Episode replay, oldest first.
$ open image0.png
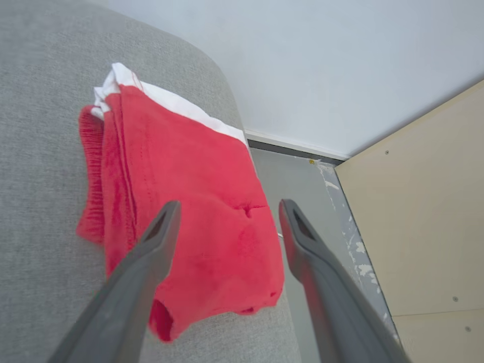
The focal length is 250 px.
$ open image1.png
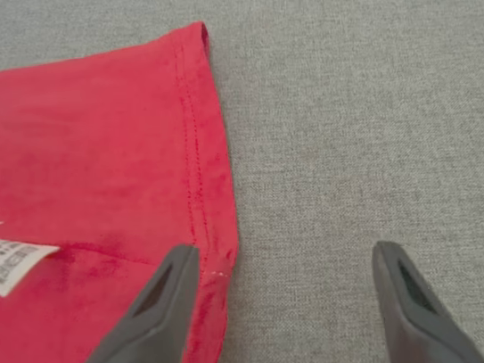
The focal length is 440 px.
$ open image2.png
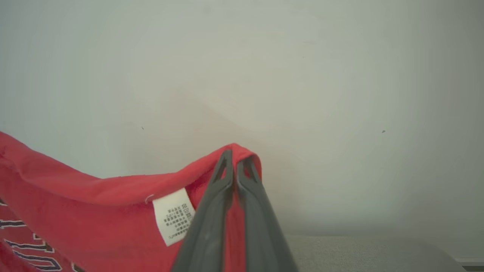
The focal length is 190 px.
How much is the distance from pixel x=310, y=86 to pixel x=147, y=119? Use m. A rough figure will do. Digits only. 0.40
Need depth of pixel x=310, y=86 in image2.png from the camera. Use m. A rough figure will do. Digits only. 0.37
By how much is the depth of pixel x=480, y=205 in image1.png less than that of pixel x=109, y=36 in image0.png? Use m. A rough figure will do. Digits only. 0.09
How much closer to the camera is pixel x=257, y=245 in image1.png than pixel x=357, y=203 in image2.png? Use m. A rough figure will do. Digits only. 0.31
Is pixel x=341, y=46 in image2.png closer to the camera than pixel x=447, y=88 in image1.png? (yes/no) No.
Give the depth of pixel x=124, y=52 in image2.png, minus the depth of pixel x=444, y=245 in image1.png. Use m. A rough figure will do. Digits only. 0.25
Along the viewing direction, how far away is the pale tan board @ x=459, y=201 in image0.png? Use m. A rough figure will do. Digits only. 0.56
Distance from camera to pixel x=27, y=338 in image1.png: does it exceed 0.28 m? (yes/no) No.
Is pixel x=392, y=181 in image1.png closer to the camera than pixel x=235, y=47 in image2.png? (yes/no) Yes.
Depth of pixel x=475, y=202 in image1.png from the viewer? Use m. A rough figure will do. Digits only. 0.16
